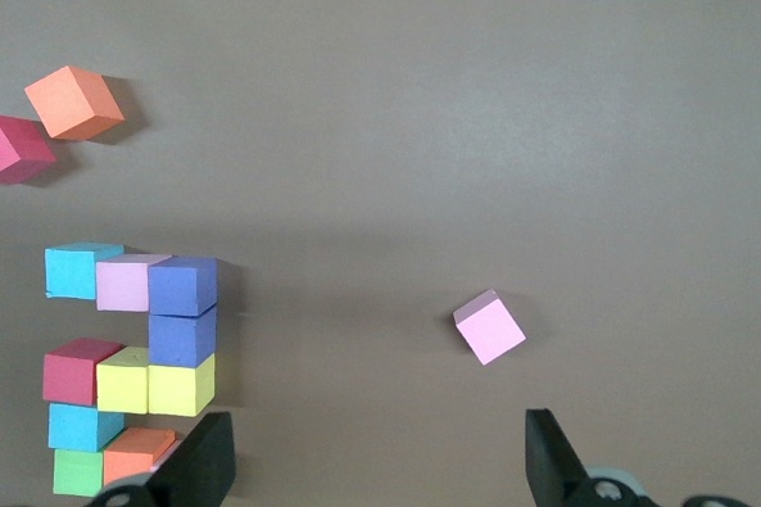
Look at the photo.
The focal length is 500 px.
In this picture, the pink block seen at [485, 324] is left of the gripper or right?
right
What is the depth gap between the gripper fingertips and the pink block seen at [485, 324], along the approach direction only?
approx. 406 mm
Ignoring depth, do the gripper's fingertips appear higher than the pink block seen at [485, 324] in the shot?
no
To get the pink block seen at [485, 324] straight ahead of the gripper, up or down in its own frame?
down
